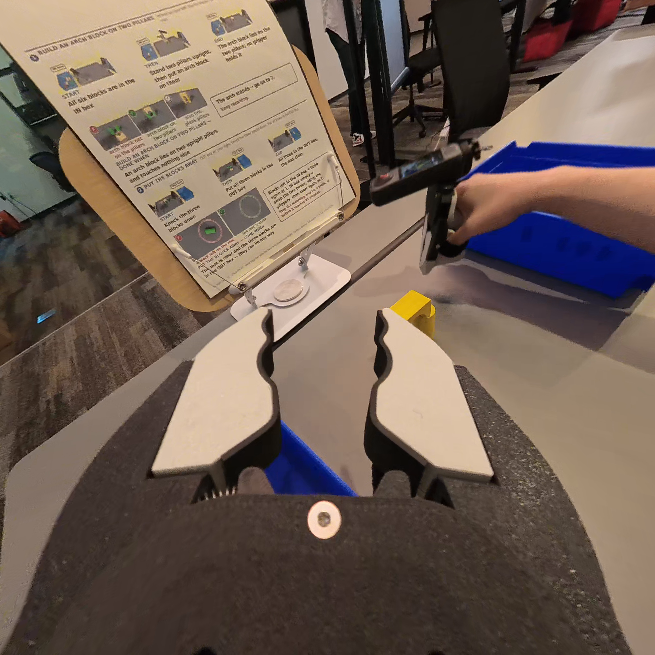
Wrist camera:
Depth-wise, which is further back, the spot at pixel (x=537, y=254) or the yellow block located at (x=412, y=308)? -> It would be the spot at pixel (x=537, y=254).
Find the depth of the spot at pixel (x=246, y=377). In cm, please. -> Somewhere near 8 cm.
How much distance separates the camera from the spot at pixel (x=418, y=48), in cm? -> Close to 460 cm.
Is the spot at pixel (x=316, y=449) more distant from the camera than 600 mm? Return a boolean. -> False
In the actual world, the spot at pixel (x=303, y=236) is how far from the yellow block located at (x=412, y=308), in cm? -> 20 cm or so.
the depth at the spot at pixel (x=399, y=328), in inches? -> Depth: 4 in.
